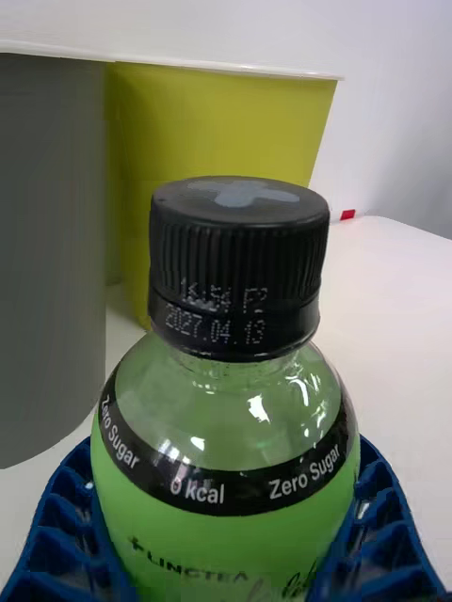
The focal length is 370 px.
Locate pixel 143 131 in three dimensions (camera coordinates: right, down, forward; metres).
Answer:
(-0.054, -0.114, 0.245)

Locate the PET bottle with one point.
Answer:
(227, 414)

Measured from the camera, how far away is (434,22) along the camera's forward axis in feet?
1.851

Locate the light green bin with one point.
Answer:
(217,142)

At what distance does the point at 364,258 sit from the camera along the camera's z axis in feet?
1.842

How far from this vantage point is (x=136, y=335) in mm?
363

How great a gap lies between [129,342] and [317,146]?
0.783 feet

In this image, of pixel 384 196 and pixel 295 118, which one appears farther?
pixel 384 196

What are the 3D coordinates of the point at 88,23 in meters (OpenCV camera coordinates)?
(-0.118, -0.243, 0.318)

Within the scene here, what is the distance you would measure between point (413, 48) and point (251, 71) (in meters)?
0.522

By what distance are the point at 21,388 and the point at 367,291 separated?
1.318 ft

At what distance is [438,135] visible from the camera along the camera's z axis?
699 millimetres

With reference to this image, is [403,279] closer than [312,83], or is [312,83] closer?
[312,83]

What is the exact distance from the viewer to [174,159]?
24.8 centimetres

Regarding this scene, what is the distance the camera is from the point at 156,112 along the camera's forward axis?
0.233 metres

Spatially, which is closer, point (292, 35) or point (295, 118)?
point (295, 118)

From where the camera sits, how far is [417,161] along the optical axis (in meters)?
0.704

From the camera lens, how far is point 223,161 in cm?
24.5

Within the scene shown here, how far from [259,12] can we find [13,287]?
1.375ft

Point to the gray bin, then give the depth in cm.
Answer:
(48, 255), 18.6 cm
